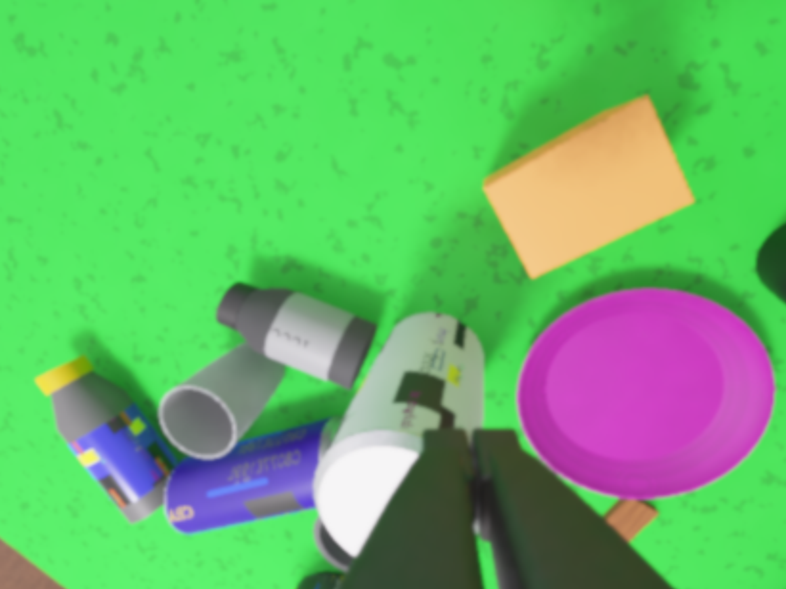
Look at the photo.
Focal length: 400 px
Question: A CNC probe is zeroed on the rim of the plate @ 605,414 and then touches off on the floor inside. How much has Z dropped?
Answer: roughly 1.2 cm

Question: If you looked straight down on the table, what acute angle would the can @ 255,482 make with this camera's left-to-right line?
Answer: roughly 23 deg

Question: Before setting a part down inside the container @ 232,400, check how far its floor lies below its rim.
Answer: roughly 5.9 cm

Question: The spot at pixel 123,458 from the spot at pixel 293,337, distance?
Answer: roughly 17.9 cm

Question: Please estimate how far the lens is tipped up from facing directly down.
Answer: roughly 24 deg

